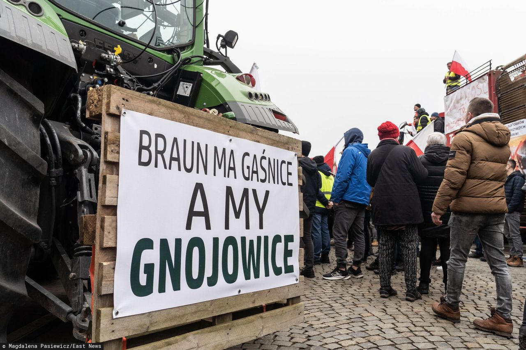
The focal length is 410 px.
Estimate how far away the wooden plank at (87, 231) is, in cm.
200.2
